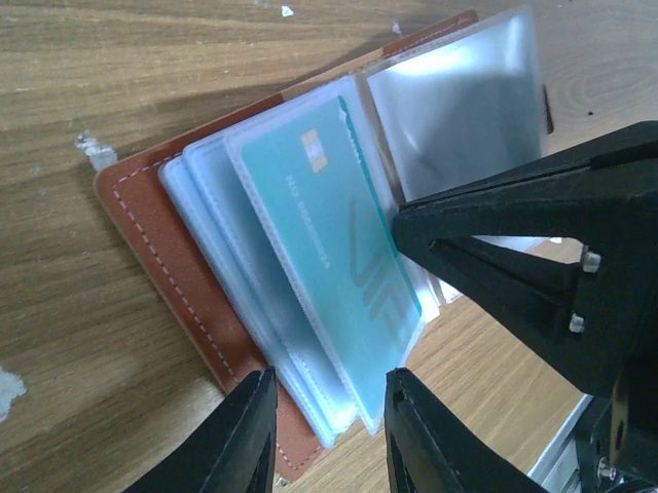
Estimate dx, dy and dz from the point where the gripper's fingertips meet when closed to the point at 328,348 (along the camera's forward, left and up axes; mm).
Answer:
(17, 0, 7)

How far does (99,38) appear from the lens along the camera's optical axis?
0.300 feet

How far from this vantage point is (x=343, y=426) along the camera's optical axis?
0.124 m

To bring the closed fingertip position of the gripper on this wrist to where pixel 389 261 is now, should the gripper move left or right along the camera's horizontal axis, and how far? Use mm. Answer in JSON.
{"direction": "right", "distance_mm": 20}

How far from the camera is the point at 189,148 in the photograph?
3.53 inches

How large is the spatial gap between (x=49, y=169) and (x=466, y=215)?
106 mm

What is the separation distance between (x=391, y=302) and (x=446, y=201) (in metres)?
0.038

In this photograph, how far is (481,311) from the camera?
192 mm

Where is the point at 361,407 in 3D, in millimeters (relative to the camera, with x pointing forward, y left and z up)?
(118, -10, -46)

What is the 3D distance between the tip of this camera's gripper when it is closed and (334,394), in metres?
0.026

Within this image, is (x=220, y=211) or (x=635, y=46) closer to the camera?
(x=220, y=211)

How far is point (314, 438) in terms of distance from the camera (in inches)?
5.11

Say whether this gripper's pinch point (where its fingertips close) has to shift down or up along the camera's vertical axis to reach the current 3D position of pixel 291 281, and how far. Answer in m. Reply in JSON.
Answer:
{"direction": "up", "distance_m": 0.026}

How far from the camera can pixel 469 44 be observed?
15.4cm

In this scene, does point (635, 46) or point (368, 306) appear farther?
point (635, 46)

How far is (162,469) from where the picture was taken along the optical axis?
2.17 inches

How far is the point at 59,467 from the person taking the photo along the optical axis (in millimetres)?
89

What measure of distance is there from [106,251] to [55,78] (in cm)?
3.9

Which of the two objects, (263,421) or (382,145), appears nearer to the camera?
(263,421)

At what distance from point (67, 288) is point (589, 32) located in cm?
32.6

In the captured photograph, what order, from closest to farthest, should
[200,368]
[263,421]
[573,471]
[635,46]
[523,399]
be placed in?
1. [263,421]
2. [200,368]
3. [523,399]
4. [573,471]
5. [635,46]

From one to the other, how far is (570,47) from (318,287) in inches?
9.57

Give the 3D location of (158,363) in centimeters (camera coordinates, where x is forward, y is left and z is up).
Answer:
(10.2, 4.3, -2.9)

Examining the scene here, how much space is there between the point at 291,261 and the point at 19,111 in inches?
2.62

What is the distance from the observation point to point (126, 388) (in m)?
0.097

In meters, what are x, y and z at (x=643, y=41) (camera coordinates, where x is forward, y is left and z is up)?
(0.328, -0.258, 0.172)

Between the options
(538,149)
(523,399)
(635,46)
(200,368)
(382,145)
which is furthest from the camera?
(635,46)
